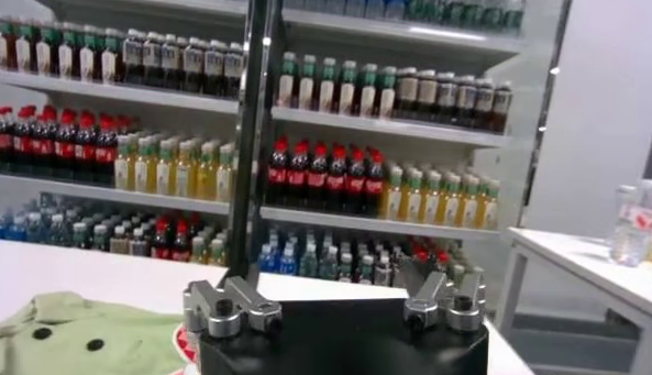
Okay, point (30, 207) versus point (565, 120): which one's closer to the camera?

The closer one is point (30, 207).

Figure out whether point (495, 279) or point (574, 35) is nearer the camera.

Point (495, 279), I think.

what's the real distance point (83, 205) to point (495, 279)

About 5.5 ft.

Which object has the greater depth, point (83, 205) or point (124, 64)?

Point (83, 205), it's more distant.

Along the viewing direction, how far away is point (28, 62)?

About 4.1 ft from the camera.

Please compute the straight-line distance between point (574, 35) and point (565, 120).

Estimated: 1.4 ft.

